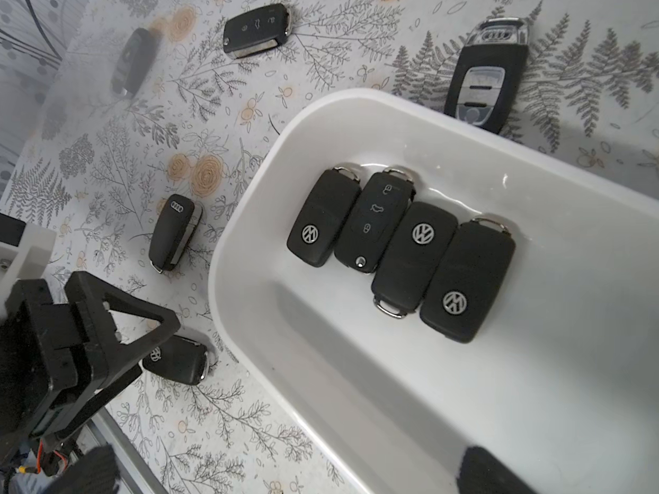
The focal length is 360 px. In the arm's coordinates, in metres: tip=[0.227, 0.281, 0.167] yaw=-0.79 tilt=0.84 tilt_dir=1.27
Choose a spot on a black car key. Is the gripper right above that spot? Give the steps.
Black car key: at (466, 282)
Spot straight below the gripper: (398, 408)
Gap right in the picture ~ 0.046 m
Gap up in the picture ~ 0.068 m
Picture right, in the arm's axes = (cos(yaw), sin(yaw)) = (cos(-0.79), sin(-0.79)) = (0.704, -0.710)
Picture up, in the arm's axes = (-sin(yaw), cos(yaw)) = (0.710, 0.704)
Move = gap right * picture right + gap up * picture up = 0.046 * (0.704, -0.710) + 0.068 * (0.710, 0.704) = (0.081, 0.015) m
New position = tip + move = (0.227, 0.281) + (0.081, 0.015) = (0.308, 0.296) m
Length of the move = sqrt(0.081**2 + 0.015**2) = 0.082 m
Lined up (within 0.02 m)? 0.082 >= 0.02, so no
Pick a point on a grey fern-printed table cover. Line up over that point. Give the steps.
Grey fern-printed table cover: at (657, 97)
Spot straight below the gripper: (398, 408)
Gap right in the picture ~ 0.148 m
Gap up in the picture ~ 0.158 m
Picture right, in the arm's axes = (cos(yaw), sin(yaw)) = (cos(-0.79), sin(-0.79)) = (0.704, -0.710)
Picture up, in the arm's axes = (-sin(yaw), cos(yaw)) = (0.710, 0.704)
Move = gap right * picture right + gap up * picture up = 0.148 * (0.704, -0.710) + 0.158 * (0.710, 0.704) = (0.216, 0.006) m
New position = tip + move = (0.227, 0.281) + (0.216, 0.006) = (0.443, 0.287) m
Length of the move = sqrt(0.216**2 + 0.006**2) = 0.216 m
Lined up to begin with (within 0.02 m)? 0.216 >= 0.02, so no
